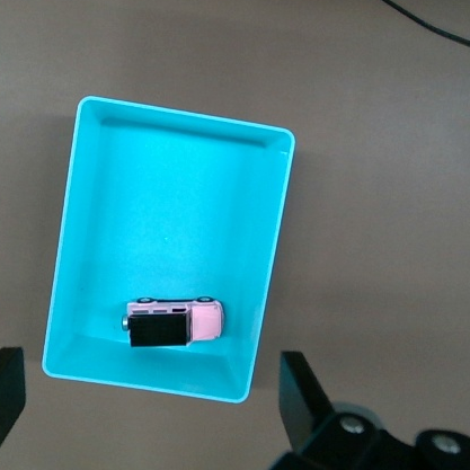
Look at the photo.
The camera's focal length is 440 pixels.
Width across the pink jeep toy, please.
(A) 3.0 centimeters
(B) 5.6 centimeters
Answer: (B) 5.6 centimeters
depth from camera for the pink jeep toy
(A) 38.7 centimeters
(B) 54.5 centimeters
(C) 27.5 centimeters
(D) 76.8 centimeters
Answer: (B) 54.5 centimeters
How long does the pink jeep toy measure from end to end?
(A) 96.2 centimeters
(B) 12.9 centimeters
(C) 25.2 centimeters
(D) 49.3 centimeters
Answer: (B) 12.9 centimeters
